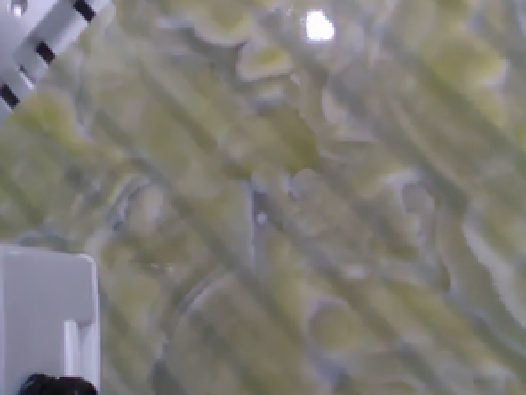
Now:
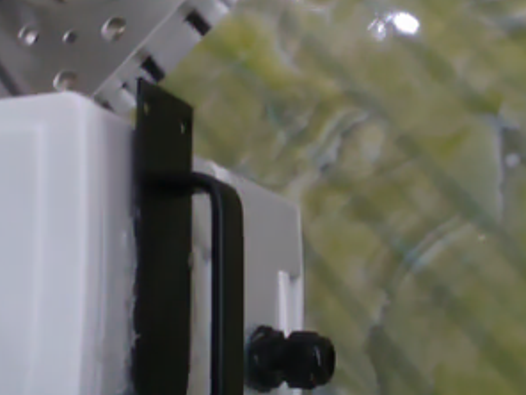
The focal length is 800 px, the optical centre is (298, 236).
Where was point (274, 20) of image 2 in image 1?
[71, 96]
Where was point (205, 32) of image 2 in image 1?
[14, 106]
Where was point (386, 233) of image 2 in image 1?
[166, 282]
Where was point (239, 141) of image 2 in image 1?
[44, 203]
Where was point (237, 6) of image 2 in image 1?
[40, 82]
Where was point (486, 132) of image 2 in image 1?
[241, 195]
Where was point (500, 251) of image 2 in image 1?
[253, 296]
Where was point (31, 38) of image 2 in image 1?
out of view
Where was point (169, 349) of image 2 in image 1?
out of view
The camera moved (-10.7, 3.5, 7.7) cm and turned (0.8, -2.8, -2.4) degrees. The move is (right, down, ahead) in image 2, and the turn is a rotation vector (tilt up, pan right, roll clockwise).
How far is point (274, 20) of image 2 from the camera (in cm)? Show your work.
Same point in image 1: (71, 96)
Lens distortion: small
With the camera's turn undone = (71, 96) rotated by (-0.8, 2.8, 2.4) degrees = (119, 101)
Disparity in x = 119 − 274 = -155 px
Pixels from centre = 119 − 298 = -179 px
Depth = (focal length × move right − pixels from centre × move ahead) / disparity = (800 × (-10.7) − (-179) × 7.7) / (-155) = (-8560 − (-1378.3)) / (-155) = -7181.7 / (-155) = 46.3 cm
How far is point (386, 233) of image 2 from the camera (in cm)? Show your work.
Same point in image 1: (166, 282)
Lens distortion: small
With the camera's turn undone = (166, 282) rotated by (-0.8, 2.8, 2.4) degrees = (204, 288)
Disparity in x = 204 − 386 = -182 px
Pixels from centre = 204 − 298 = -94 px
Depth = (focal length × move right − pixels from centre × move ahead) / disparity = (800 × (-10.7) − (-94) × 7.7) / (-182) = (-8560 − (-723.8)) / (-182) = -7836.2 / (-182) = 43.1 cm
